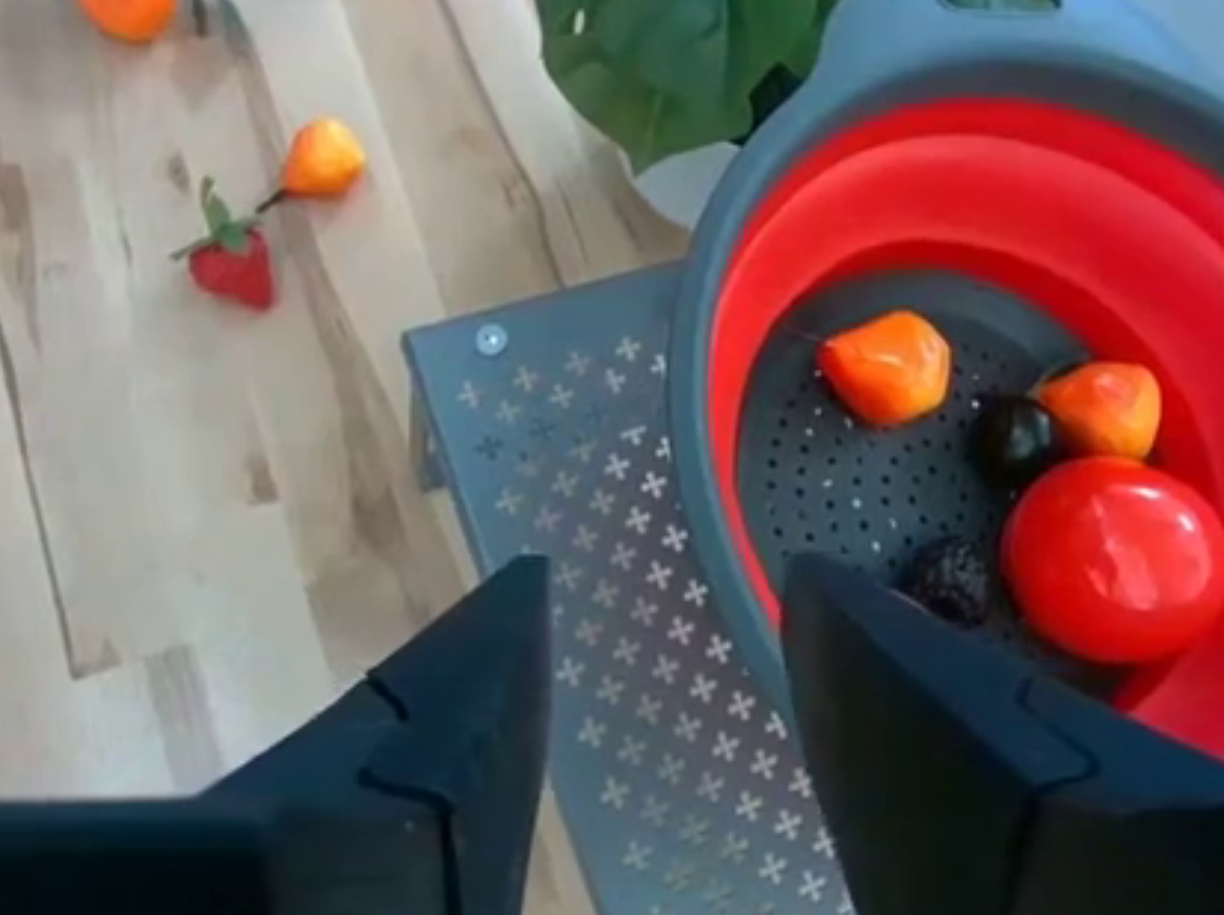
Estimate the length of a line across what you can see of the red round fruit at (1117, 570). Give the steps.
Physical span ≈ 5.1 cm
Edge pixels: (1117, 460), (1117, 661)
Span in the image = 661 − 460 = 201 px
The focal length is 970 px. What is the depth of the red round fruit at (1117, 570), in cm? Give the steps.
Distance from the camera = focal length × physical span ÷ span in the image = 970 × 5.1 ÷ 201 = 24.6 cm
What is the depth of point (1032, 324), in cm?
29.2
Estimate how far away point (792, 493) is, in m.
0.269
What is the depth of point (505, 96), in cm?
45.8
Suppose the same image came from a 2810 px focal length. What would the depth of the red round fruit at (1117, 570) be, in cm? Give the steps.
Distance from the camera = focal length × physical span ÷ span in the image = 2810 × 5.1 ÷ 201 = 71.3 cm
